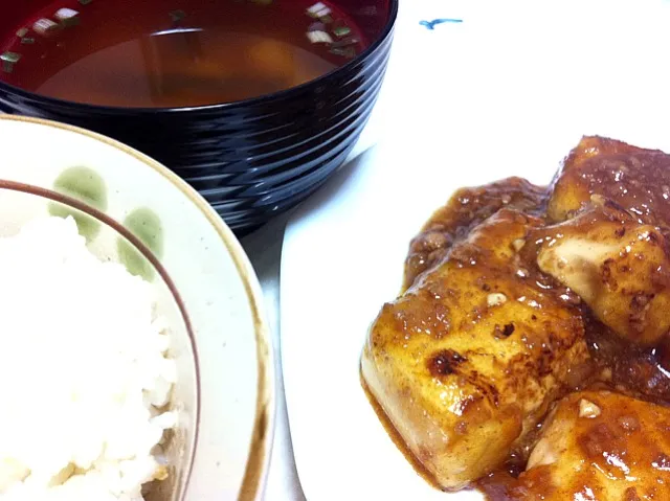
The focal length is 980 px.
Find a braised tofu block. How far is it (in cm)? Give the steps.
Pixel: (472, 354)
Edge pixels: (428, 471), (527, 215)
Apparent span = sqrt((527 - 428)**2 + (471 - 215)**2) = 274 px
Physical span ~ 5.8 cm
Depth = focal length * physical span / apparent span = 980 * 5.8 / 274 = 20.7 cm
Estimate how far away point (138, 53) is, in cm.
21.9
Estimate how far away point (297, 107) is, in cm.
19.0
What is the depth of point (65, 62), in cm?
21.5
